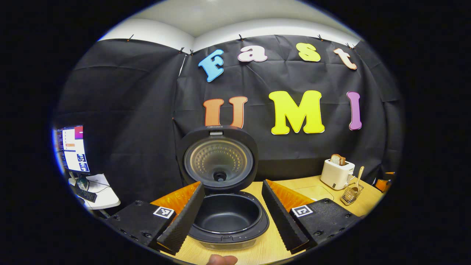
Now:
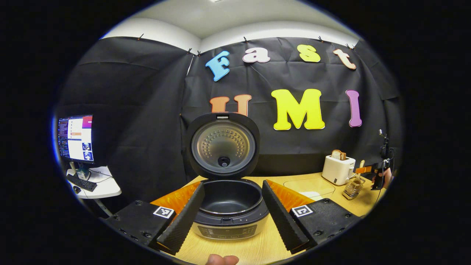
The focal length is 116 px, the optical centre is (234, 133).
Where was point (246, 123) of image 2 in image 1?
[242, 138]
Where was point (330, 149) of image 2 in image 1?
[329, 153]
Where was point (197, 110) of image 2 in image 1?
[190, 113]
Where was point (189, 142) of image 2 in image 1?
[181, 157]
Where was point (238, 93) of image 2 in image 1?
[234, 95]
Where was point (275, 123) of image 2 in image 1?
[273, 127]
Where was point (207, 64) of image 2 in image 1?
[200, 63]
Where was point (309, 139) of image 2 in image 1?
[308, 143]
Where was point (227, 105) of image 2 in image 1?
[222, 108]
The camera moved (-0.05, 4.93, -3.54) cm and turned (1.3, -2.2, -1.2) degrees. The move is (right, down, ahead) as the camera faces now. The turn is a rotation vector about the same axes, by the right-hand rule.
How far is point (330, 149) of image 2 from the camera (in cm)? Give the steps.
Match in image 1: (329, 153)
Lens distortion: too large to triangulate
Estimated depth ≈ 52.7 cm
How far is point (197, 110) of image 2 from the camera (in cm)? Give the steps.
Match in image 1: (190, 113)
Lens distortion: too large to triangulate
Estimated depth ≈ 85.5 cm
